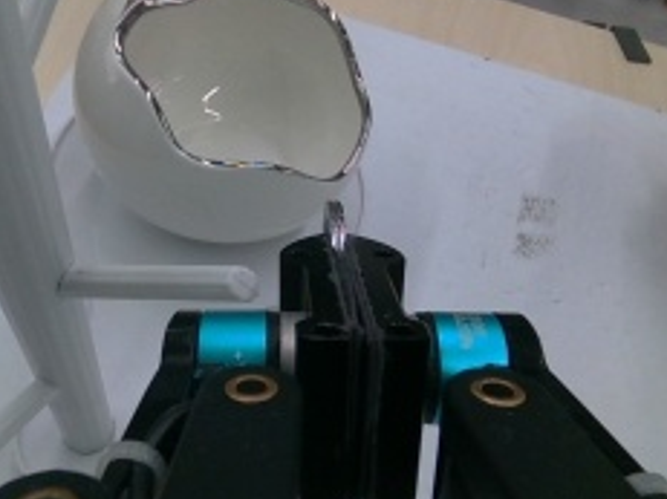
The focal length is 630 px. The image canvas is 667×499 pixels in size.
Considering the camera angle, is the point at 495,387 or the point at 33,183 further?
the point at 33,183

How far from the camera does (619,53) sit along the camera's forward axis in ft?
1.75

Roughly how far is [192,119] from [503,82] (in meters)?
0.24

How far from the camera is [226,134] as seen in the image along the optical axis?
1.064 ft

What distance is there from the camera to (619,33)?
1.815 ft

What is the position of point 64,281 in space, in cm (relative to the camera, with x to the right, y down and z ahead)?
(-6.1, 0.7, 13.8)

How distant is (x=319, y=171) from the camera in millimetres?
306

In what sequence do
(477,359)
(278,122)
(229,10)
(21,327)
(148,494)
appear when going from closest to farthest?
(148,494)
(477,359)
(21,327)
(229,10)
(278,122)

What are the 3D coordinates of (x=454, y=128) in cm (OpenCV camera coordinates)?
(7.6, -7.7, 41.2)

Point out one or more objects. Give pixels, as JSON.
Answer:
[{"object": "small silver ring", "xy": [336, 220]}]

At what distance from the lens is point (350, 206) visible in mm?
342

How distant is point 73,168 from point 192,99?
72 mm

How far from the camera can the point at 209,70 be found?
0.31 meters

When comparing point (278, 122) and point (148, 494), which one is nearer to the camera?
point (148, 494)

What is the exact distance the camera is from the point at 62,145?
322mm

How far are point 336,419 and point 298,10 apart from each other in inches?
10.48

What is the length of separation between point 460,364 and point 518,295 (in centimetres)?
27.3

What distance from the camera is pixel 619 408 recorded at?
317mm
